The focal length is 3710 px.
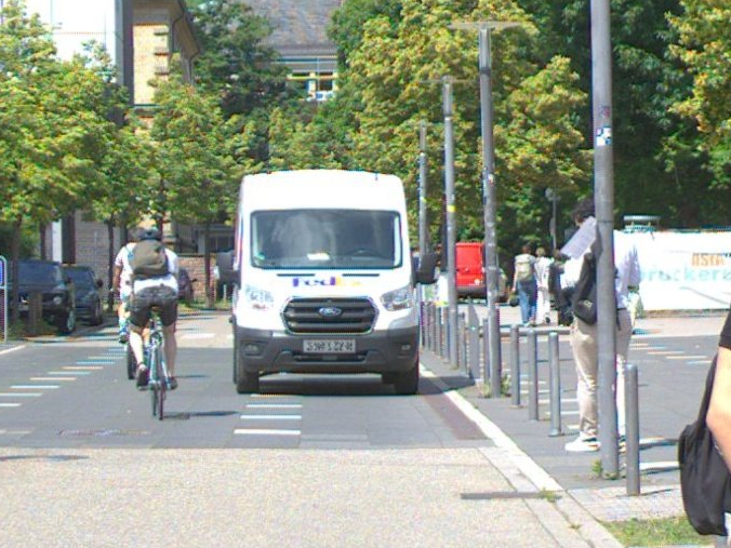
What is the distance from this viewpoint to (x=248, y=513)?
69.4 ft

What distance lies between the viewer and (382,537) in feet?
64.9

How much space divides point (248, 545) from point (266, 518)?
1.65 m

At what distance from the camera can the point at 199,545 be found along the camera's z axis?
1906 centimetres

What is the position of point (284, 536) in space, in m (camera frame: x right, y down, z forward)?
(-0.43, 1.39, 19.67)

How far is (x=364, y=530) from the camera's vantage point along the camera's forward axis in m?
20.0

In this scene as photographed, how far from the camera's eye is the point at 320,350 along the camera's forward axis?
39.5 meters

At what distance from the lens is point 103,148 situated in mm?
77018

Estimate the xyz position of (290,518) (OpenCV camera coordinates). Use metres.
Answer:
(-0.42, 1.36, 20.77)

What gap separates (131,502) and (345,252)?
18473 millimetres

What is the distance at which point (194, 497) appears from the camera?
22.4 meters

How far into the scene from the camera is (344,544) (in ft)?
62.8

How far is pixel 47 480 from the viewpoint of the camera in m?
24.4

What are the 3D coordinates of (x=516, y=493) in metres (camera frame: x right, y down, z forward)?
(0.94, 1.35, 22.99)
